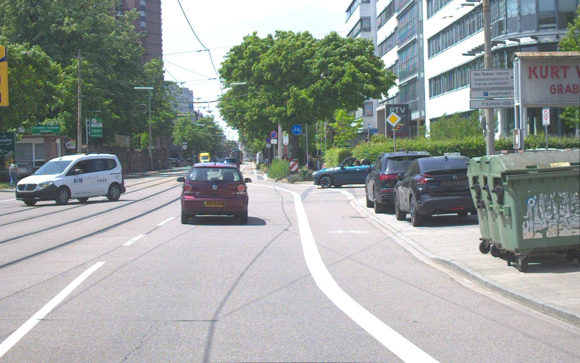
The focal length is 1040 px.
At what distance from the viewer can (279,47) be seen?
64.2 m

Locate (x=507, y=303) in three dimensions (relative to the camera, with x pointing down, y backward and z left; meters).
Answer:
(1.34, -11.04, -2.34)

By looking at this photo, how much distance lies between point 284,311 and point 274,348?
194cm

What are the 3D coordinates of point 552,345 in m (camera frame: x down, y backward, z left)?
(1.38, -8.56, -2.19)

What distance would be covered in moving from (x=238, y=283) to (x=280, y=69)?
48.4m

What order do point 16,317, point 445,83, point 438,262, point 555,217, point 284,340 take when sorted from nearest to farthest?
point 284,340, point 16,317, point 555,217, point 438,262, point 445,83

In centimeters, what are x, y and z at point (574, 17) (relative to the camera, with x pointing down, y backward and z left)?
(-944, -6141, -1701)

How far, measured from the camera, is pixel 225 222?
25.1 m

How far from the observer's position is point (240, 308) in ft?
35.3

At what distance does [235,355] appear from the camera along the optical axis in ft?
26.9

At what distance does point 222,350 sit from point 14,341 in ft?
6.12

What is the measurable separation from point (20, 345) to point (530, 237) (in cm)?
660

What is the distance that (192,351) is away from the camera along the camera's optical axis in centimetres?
834

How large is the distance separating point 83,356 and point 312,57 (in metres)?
53.6

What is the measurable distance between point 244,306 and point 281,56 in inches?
1983

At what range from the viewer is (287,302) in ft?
36.5

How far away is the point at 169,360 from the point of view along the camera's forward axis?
7993 mm

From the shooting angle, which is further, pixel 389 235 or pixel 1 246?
pixel 389 235

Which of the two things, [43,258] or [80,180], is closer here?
[43,258]

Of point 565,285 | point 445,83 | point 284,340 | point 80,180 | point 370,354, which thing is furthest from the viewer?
point 445,83

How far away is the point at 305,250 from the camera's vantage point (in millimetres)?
17749

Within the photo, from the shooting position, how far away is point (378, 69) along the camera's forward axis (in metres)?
62.2

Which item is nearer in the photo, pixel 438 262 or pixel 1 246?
pixel 438 262
